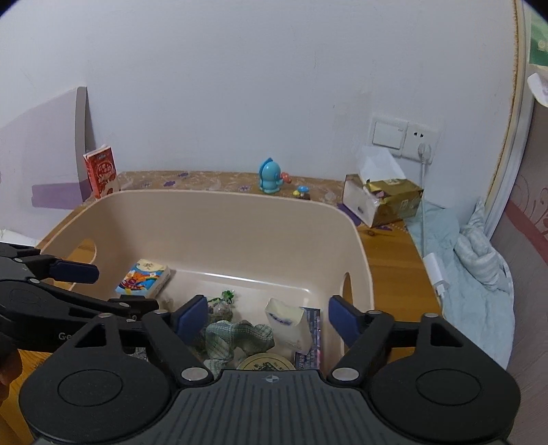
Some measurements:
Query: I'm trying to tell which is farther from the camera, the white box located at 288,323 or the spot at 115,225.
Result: I think the spot at 115,225.
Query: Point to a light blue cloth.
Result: 473,264
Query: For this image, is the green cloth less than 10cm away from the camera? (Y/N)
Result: N
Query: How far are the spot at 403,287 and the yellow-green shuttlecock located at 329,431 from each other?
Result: I can't see the yellow-green shuttlecock here.
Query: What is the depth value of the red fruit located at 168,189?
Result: I can't spot any red fruit.
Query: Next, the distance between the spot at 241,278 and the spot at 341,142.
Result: Roughly 40.4cm in a straight line.
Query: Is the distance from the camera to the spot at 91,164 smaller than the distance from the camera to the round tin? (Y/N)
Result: N
